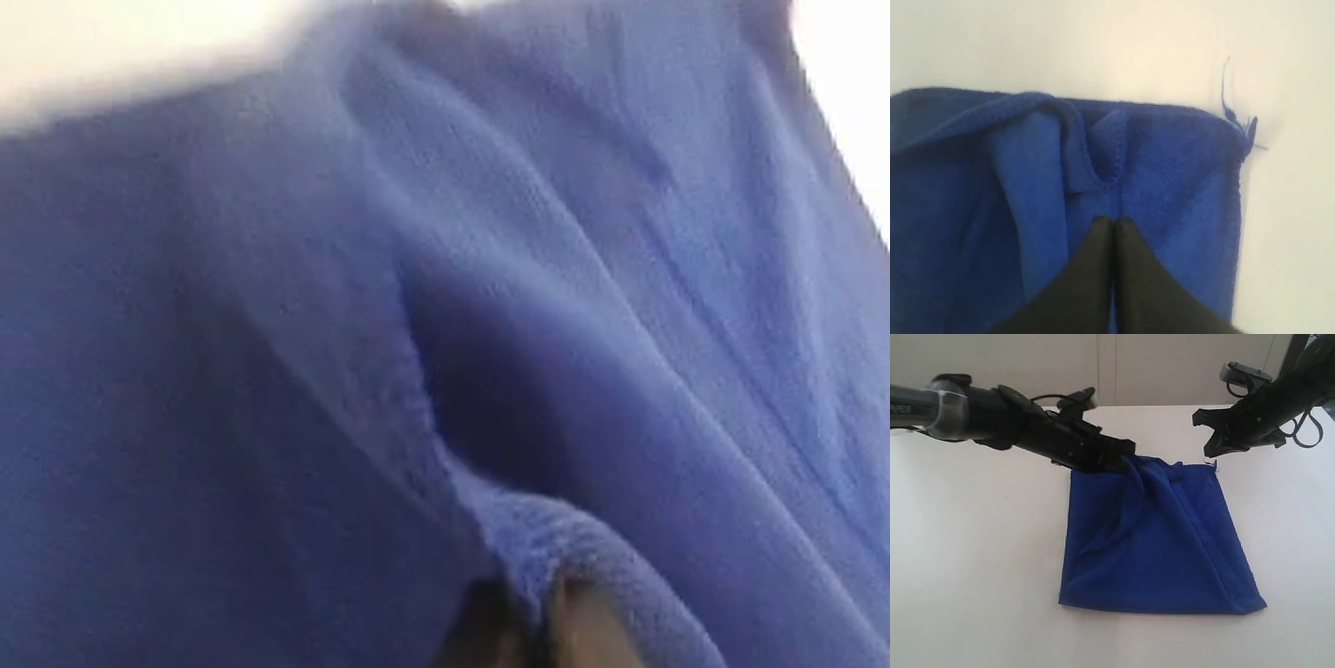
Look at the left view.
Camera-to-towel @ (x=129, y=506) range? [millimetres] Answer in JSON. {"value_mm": 179}
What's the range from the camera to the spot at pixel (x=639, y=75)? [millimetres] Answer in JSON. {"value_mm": 258}
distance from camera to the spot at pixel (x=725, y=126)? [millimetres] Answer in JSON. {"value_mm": 264}
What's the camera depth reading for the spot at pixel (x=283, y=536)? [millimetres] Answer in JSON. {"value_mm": 186}
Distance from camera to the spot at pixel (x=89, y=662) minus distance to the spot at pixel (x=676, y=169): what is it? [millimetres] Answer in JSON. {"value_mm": -85}
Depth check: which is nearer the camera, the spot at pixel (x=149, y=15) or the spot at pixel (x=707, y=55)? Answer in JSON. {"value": "spot at pixel (x=149, y=15)"}
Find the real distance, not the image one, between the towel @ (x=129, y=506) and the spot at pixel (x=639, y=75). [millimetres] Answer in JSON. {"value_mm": 148}
